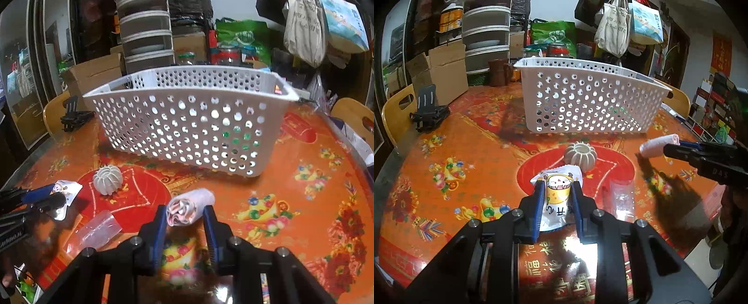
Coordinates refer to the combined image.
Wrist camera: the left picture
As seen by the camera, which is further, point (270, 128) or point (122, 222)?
point (122, 222)

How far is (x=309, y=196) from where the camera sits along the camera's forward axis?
172 millimetres

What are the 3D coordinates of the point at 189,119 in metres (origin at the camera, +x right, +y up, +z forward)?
(0.003, 0.035, 0.169)

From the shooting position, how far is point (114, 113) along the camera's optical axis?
0.676ft

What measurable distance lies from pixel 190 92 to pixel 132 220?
157mm

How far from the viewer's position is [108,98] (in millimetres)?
192

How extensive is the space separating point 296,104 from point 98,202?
25.20 inches

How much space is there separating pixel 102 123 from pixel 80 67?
1.233 feet

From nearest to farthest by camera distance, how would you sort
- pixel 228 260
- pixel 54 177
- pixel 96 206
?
pixel 228 260 < pixel 96 206 < pixel 54 177

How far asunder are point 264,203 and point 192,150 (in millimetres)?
114

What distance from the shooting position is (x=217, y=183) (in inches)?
8.26

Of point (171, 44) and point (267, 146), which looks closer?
point (267, 146)

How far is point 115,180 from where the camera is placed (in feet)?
0.647

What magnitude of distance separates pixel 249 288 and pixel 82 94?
62.1 cm

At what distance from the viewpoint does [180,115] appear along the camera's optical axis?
0.170m

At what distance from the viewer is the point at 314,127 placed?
333mm

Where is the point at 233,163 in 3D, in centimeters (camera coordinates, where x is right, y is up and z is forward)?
(5.8, -1.4, 19.2)

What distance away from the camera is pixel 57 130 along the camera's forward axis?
1.503ft

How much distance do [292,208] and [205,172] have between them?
13.4cm

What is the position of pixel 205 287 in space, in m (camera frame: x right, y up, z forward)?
(0.018, -0.122, 0.107)

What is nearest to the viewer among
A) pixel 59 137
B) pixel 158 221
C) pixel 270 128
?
pixel 158 221

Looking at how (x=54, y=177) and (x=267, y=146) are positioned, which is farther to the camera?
(x=54, y=177)

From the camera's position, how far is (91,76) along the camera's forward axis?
0.462 m
